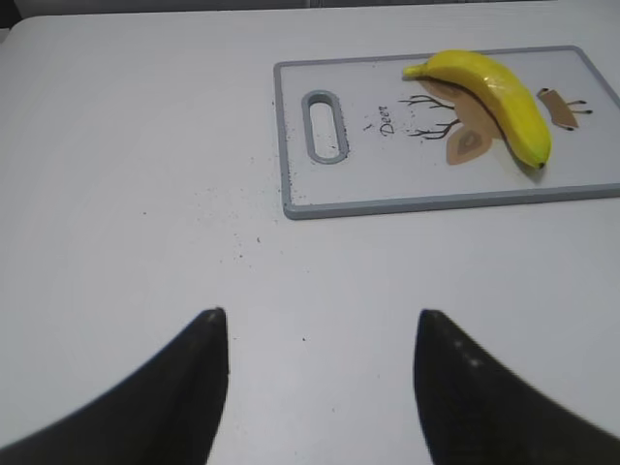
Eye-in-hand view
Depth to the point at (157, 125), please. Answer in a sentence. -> The point at (157, 125) lies at roughly 0.494 m from the camera.
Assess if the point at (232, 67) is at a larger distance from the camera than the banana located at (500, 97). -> Yes.
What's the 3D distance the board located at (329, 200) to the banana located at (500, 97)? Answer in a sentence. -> A straight line from the board located at (329, 200) to the banana located at (500, 97) would be 0.194 m long.
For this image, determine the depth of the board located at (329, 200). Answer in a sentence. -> From the look of it, the board located at (329, 200) is 0.420 m from the camera.
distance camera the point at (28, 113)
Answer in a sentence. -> The distance between the lens and the point at (28, 113) is 0.511 m.
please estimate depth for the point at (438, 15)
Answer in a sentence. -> The point at (438, 15) appears at a camera distance of 0.607 m.
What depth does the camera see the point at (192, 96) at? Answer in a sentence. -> From the look of it, the point at (192, 96) is 0.523 m from the camera.
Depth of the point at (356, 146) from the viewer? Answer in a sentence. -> The distance from the camera to the point at (356, 146) is 0.462 m.
